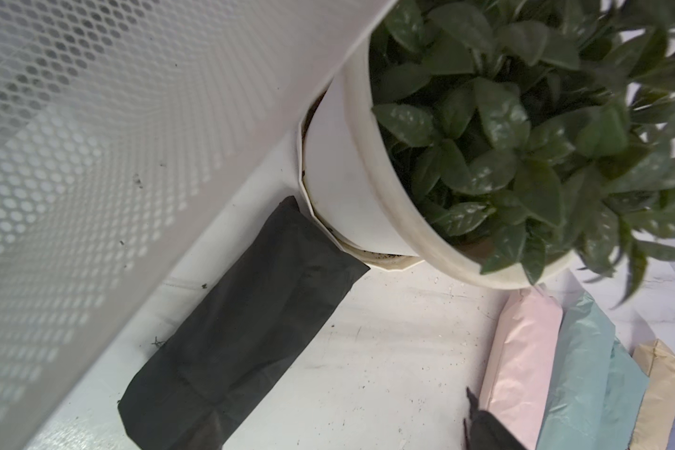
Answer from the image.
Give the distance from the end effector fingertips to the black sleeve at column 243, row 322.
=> 11.6 cm
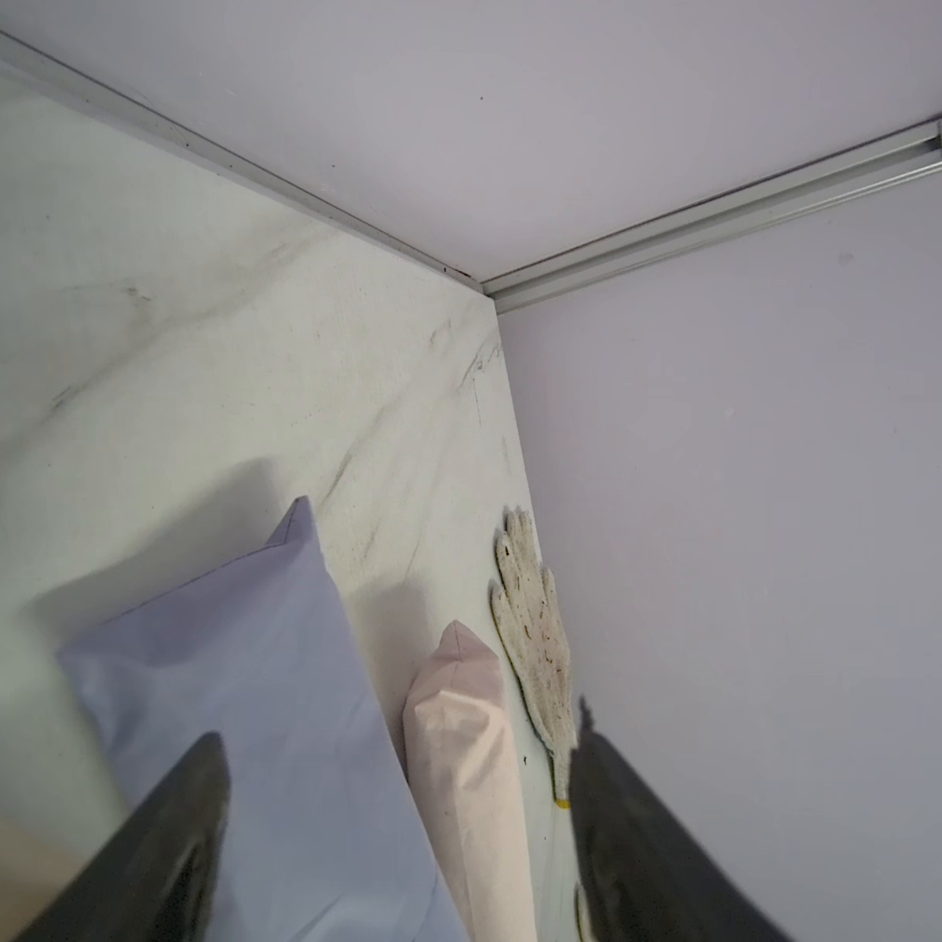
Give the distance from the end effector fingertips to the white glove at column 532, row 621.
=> 35.5 cm
